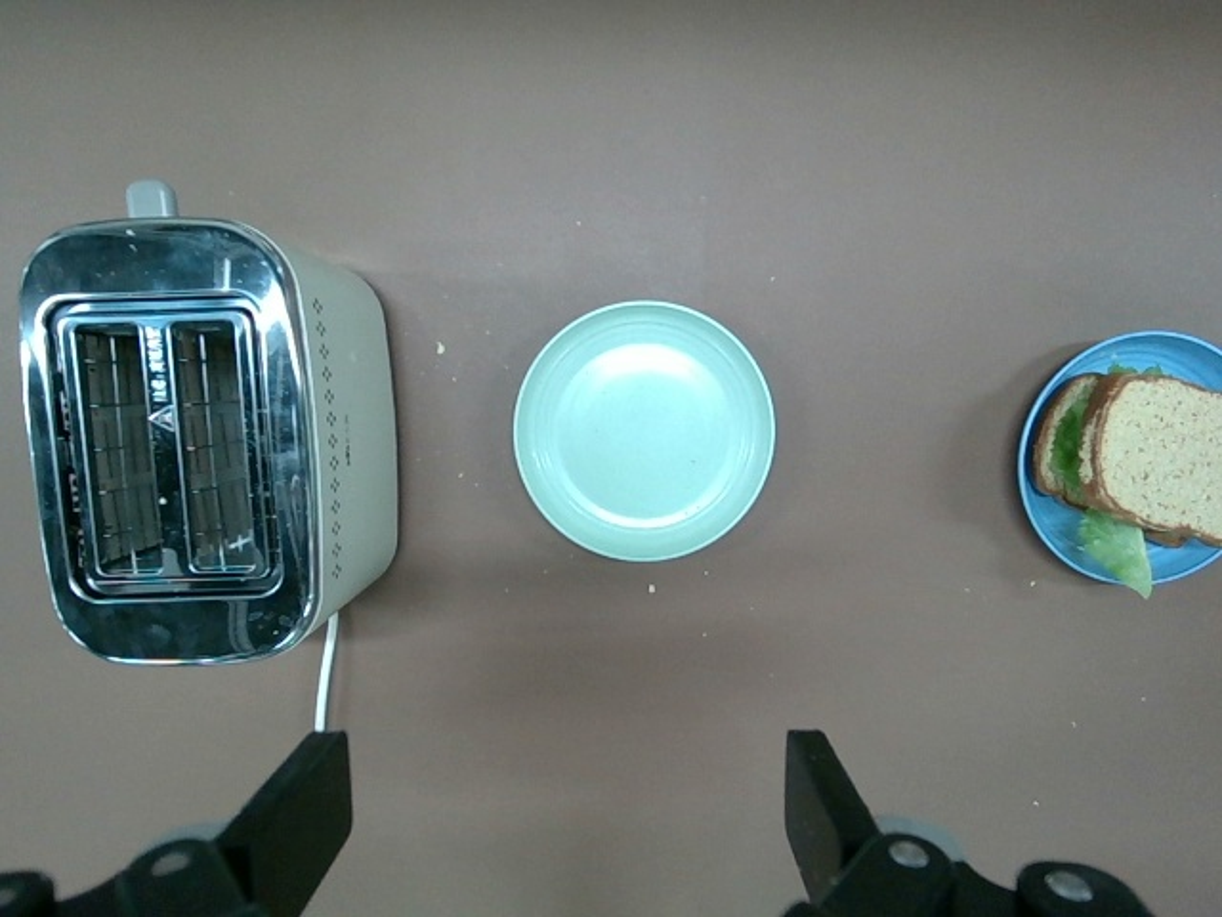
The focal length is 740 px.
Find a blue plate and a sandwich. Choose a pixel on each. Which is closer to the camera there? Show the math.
Blue plate: at (1186, 358), depth: about 58.0 cm
Sandwich: at (1127, 453), depth: about 52.1 cm
Compare the depths: 52.1 < 58.0
Closer to the camera: sandwich
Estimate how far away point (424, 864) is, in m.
0.621
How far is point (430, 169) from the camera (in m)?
0.561
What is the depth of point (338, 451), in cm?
44.6
